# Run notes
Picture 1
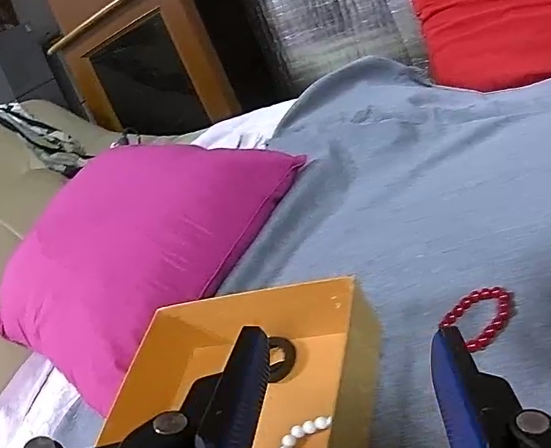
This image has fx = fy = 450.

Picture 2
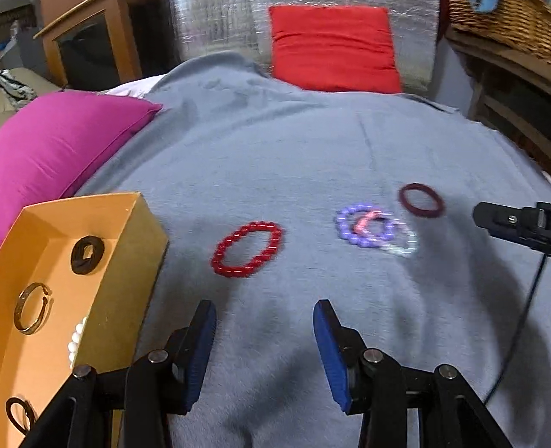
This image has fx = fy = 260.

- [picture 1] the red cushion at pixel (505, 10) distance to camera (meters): 0.750
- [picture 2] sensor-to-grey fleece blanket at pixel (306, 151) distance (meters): 0.342
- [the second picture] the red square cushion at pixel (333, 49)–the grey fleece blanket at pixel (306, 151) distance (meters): 0.548
